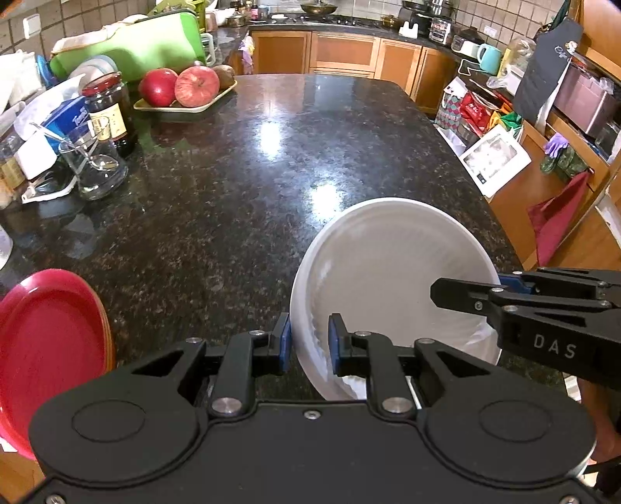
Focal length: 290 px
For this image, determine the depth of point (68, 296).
20.6 cm
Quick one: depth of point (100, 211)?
29.1 cm
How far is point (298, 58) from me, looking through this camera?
205.5 cm
